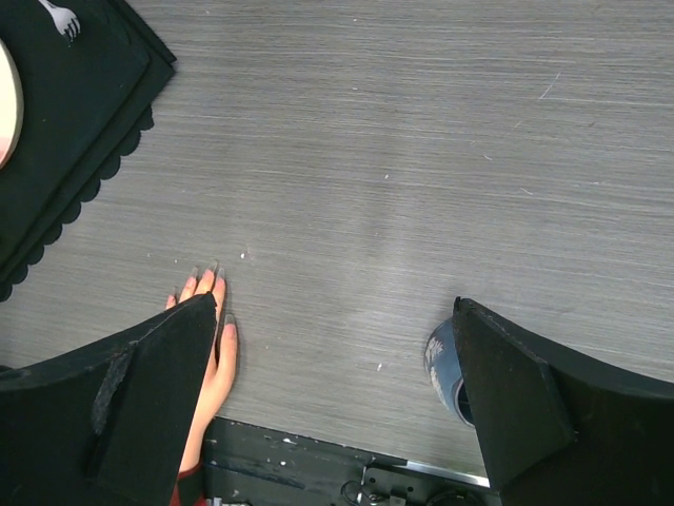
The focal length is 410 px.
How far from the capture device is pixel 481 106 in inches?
15.05

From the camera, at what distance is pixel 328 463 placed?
452 mm

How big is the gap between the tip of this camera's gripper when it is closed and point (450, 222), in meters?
0.28

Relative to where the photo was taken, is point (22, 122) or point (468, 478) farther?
point (22, 122)

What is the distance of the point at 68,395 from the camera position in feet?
0.22

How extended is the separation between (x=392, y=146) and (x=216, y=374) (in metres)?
0.30

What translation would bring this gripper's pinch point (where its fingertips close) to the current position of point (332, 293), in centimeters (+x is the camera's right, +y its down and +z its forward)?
(-0.4, 2.5, 28.1)

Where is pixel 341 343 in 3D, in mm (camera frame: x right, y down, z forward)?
(3, 95, 434)

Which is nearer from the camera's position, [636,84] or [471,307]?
[471,307]

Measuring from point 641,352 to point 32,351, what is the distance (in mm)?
682

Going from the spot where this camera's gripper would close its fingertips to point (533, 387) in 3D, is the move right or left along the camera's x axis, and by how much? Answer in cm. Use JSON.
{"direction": "right", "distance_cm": 4.4}

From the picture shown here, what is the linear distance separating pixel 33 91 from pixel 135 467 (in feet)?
1.73

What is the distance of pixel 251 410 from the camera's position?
46.3cm

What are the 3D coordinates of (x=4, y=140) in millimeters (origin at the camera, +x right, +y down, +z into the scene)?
(-381, -128, 466)

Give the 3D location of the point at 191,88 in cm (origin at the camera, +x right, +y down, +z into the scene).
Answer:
(-15.6, -17.4, 43.3)

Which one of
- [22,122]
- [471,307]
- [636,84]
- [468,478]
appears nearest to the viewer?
[471,307]

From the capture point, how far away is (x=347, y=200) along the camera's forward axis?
416mm

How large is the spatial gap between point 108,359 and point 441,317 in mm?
364

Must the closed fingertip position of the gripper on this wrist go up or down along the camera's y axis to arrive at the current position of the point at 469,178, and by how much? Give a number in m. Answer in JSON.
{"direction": "up", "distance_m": 0.088}

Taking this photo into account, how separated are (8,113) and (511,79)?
536mm

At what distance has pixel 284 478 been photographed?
0.46 metres

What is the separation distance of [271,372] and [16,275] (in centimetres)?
34.1

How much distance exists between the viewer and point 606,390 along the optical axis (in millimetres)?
64

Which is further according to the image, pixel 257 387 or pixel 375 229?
pixel 257 387

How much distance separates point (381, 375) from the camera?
43.0cm

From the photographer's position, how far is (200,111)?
1.423 feet

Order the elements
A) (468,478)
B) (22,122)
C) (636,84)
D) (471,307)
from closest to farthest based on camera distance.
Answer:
1. (471,307)
2. (636,84)
3. (468,478)
4. (22,122)
